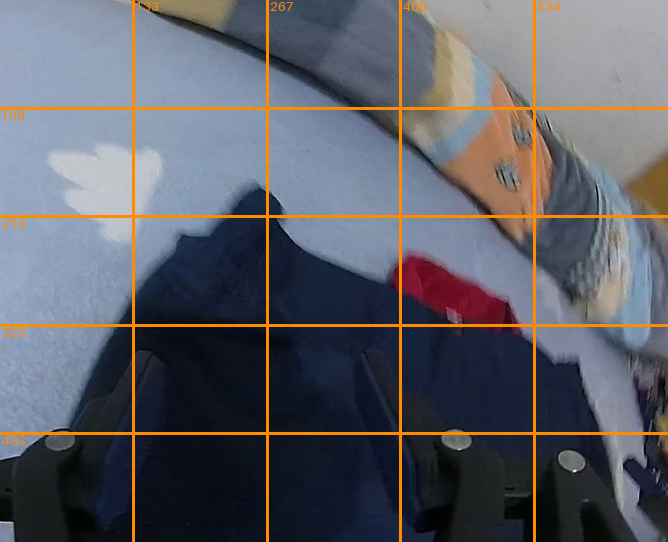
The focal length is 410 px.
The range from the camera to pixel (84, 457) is 0.063 m.
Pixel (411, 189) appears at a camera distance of 0.441 m.
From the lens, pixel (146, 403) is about 0.090 m away.
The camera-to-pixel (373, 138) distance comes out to 0.450 m.
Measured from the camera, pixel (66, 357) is 0.168 m away.
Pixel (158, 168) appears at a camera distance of 0.259 m.
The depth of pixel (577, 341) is 0.538 m.
